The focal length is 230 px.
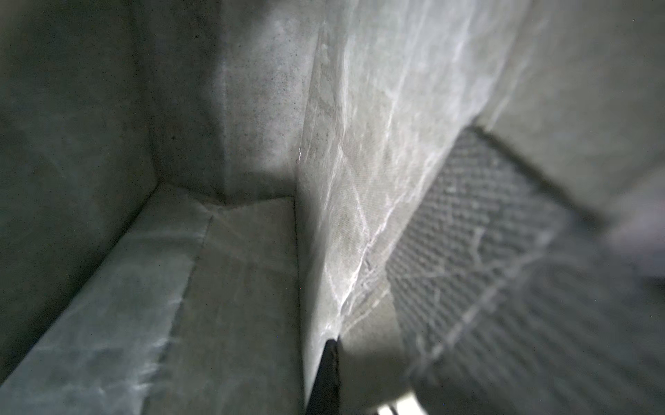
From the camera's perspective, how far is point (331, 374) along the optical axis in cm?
7.3

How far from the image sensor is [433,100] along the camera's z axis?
0.052m

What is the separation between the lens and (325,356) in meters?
0.081

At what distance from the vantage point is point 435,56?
5.1cm

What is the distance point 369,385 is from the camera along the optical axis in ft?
0.232
